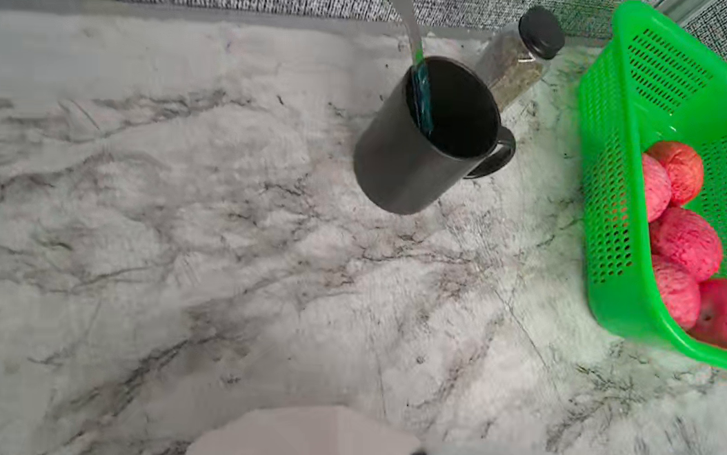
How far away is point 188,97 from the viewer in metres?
0.35

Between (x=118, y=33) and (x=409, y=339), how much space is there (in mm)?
293

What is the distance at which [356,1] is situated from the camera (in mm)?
433

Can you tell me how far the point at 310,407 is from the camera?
311mm

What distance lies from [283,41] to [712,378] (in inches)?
21.30

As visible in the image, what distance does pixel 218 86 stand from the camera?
36.3 cm

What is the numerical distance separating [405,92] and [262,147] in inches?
4.66

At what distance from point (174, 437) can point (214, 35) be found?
0.878 ft

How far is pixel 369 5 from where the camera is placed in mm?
445

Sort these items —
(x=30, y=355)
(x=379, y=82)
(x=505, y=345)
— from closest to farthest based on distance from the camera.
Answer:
(x=30, y=355), (x=505, y=345), (x=379, y=82)

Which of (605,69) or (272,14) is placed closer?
(272,14)

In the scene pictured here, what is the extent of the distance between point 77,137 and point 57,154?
0.01m

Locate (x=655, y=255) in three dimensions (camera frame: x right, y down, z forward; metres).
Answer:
(0.285, 0.025, 0.417)

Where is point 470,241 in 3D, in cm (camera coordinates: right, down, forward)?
(9.8, 1.1, 40.2)

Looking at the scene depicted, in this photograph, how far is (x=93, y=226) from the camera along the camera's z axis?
30.4cm

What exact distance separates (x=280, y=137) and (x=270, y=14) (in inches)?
4.29

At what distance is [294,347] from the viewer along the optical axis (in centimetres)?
32.2

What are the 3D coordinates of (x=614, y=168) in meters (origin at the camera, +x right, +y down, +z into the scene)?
(0.242, -0.053, 0.414)

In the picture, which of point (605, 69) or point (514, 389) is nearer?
point (514, 389)

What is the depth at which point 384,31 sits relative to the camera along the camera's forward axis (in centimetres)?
44.3

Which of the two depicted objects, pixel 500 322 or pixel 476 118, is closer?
pixel 476 118

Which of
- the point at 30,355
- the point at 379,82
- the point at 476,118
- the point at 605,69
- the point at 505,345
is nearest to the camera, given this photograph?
the point at 30,355

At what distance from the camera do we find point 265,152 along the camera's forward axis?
35.9 centimetres
